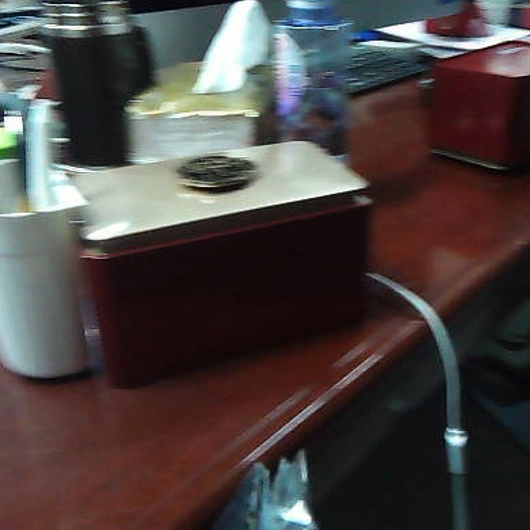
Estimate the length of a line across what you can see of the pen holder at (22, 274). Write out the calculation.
Real size ≈ 12.5 cm
Edge pixels: (2, 161), (69, 374)
Apparent size = √((69 − 2)² + (374 − 161)²) = 223 px
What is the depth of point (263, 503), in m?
0.09
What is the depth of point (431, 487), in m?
1.15
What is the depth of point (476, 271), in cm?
43.7
